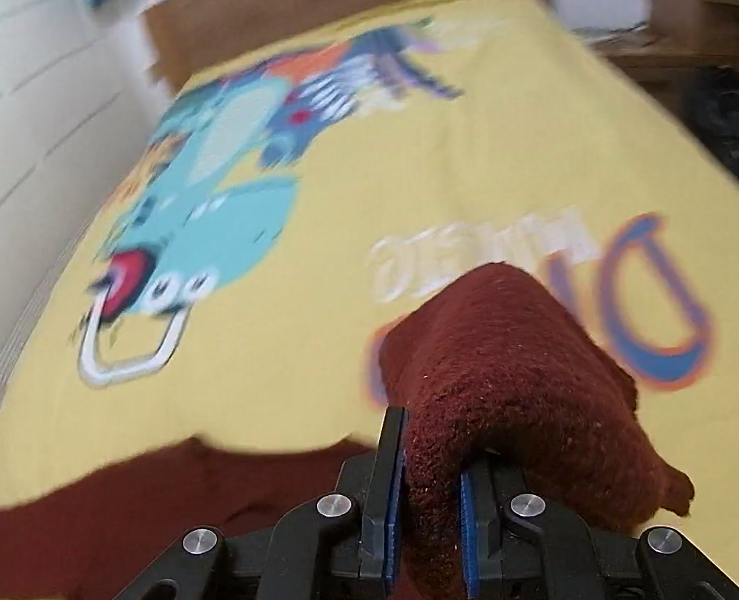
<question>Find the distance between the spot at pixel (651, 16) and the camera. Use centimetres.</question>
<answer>Maybe 129.7 centimetres.</answer>
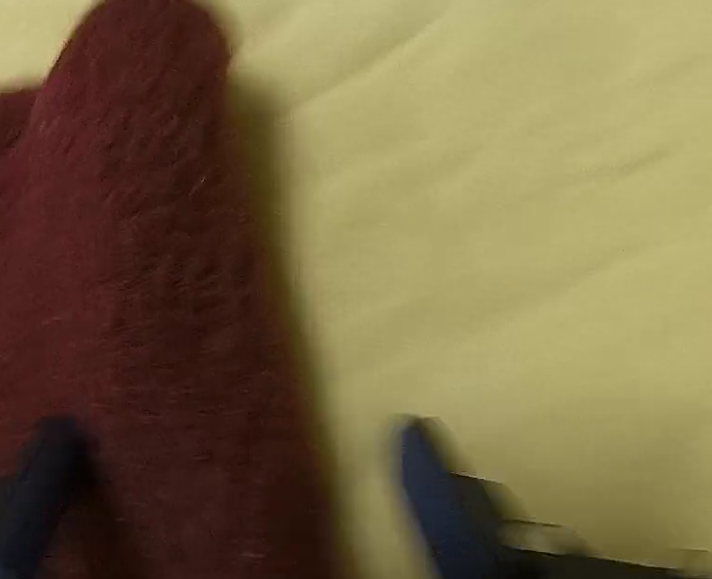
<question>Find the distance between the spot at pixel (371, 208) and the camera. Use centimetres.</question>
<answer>Maybe 14.2 centimetres.</answer>
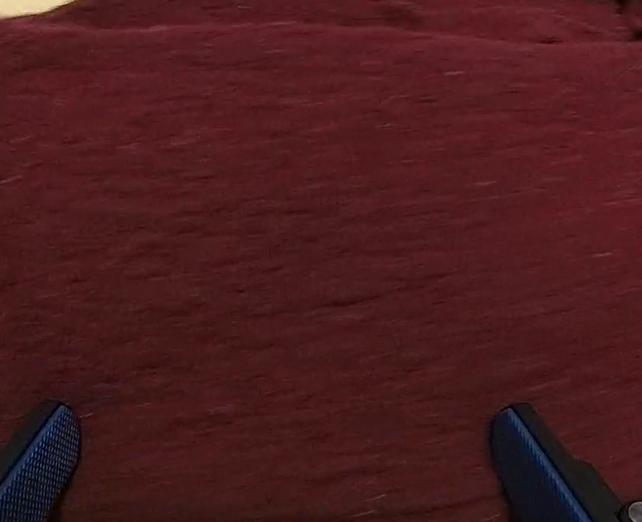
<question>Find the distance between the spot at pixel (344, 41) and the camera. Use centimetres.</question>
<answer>Maybe 15.2 centimetres.</answer>
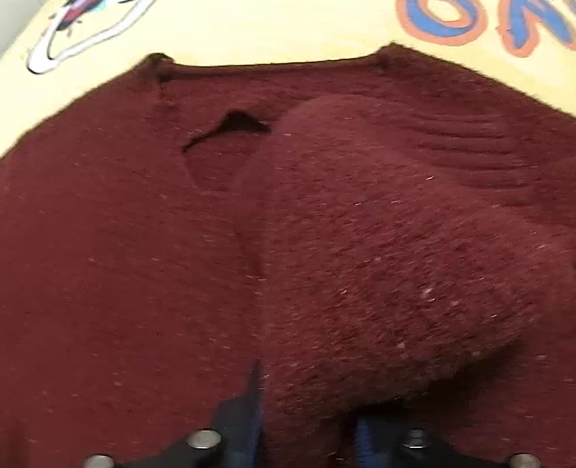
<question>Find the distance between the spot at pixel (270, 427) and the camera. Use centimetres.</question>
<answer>Maybe 8.8 centimetres.</answer>
